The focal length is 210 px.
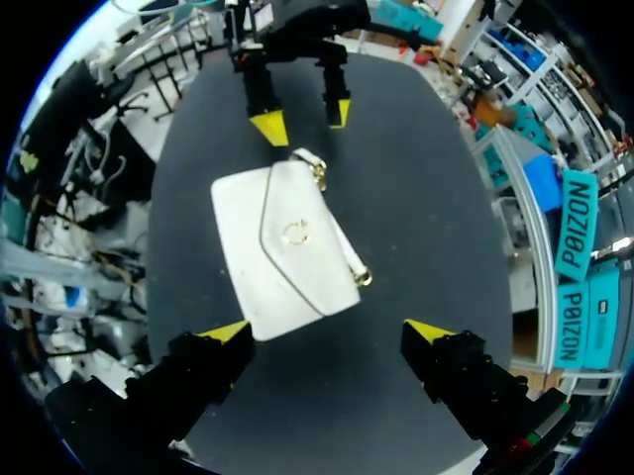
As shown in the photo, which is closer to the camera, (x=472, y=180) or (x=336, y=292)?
(x=336, y=292)

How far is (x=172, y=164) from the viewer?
284 millimetres

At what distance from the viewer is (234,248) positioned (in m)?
0.215

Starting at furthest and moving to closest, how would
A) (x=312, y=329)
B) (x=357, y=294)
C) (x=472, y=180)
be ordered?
(x=472, y=180) > (x=312, y=329) > (x=357, y=294)

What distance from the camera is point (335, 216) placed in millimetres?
303

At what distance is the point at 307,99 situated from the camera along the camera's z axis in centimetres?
35.6

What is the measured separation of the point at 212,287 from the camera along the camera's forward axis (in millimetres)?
254

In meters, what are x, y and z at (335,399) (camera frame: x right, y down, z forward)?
(0.011, 0.218, 0.241)

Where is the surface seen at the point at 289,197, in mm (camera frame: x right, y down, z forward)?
(-45, -57, 239)

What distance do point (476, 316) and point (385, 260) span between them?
0.727ft

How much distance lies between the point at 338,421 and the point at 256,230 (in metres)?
0.293

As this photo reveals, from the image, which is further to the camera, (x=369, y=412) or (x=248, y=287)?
(x=369, y=412)

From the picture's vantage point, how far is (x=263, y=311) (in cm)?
20.5

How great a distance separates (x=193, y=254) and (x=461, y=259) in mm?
437

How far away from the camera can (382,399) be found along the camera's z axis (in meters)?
0.249

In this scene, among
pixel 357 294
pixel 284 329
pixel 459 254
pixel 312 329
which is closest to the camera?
pixel 284 329

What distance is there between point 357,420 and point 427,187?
0.411 meters

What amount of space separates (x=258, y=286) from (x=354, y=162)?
248 millimetres

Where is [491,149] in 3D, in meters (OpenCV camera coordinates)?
(1.467, -0.863, 1.308)

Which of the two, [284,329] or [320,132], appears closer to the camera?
[284,329]

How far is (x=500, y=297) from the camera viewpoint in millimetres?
324

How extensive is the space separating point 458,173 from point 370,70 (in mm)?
373

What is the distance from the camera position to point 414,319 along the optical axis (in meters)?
0.286
